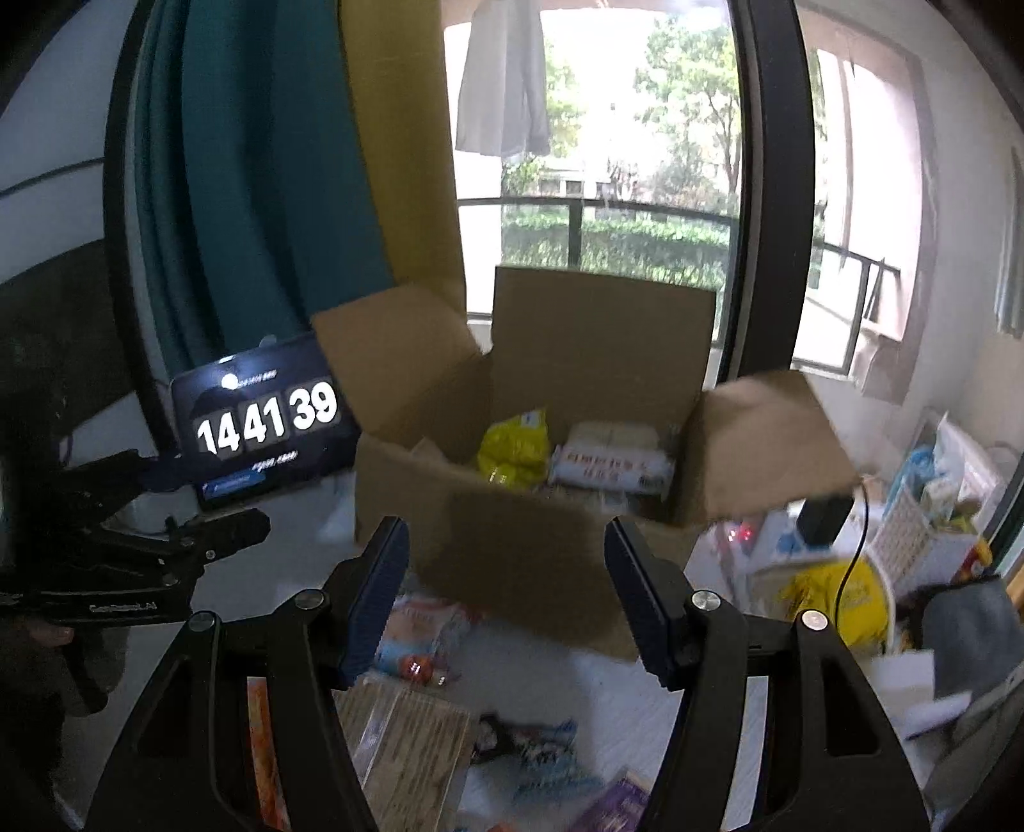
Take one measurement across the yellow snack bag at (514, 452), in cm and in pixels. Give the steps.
Real span ≈ 8.1 cm
Edges: (475, 460), (551, 446)
Span in pixels = √((551 − 475)² + (460 − 446)²) = 77 px
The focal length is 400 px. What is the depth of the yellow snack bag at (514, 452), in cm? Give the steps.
Depth = focal length × real span / span in pixels = 400 × 8.1 / 77 = 42.1 cm
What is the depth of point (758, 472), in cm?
23.6
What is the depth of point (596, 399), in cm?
46.0
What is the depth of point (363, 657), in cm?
7.2
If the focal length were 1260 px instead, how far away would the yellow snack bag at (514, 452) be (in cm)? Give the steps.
Depth = focal length × real span / span in pixels = 1260 × 8.1 / 77 = 132.5 cm
